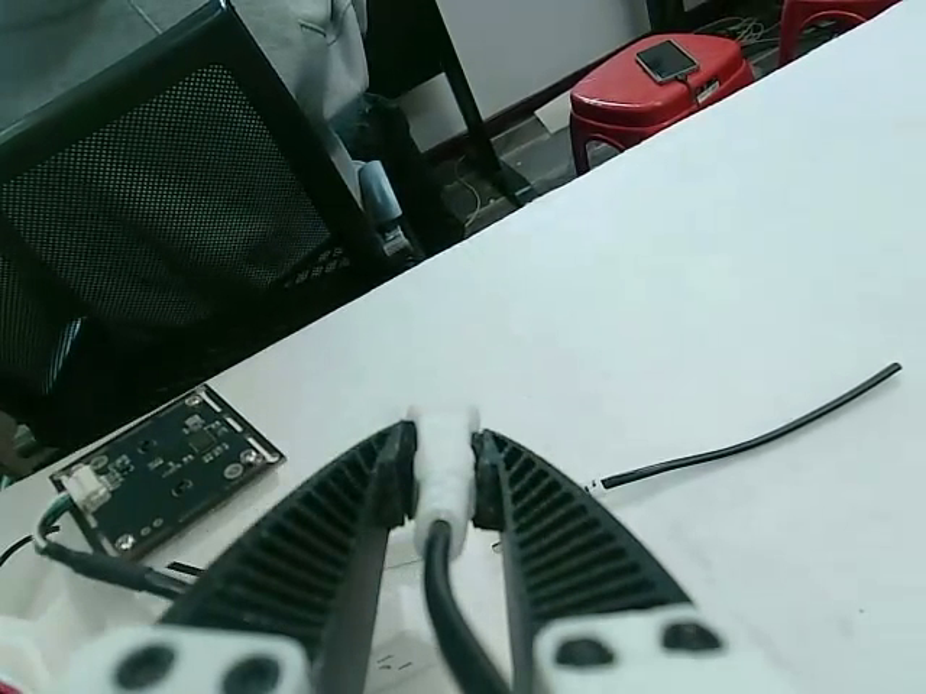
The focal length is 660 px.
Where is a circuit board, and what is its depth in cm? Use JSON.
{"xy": [152, 480], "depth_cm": 37.6}
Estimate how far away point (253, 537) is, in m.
0.095
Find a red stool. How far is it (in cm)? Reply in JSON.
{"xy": [622, 107], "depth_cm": 78.7}
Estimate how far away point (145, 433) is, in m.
0.410
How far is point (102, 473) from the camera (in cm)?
39.8
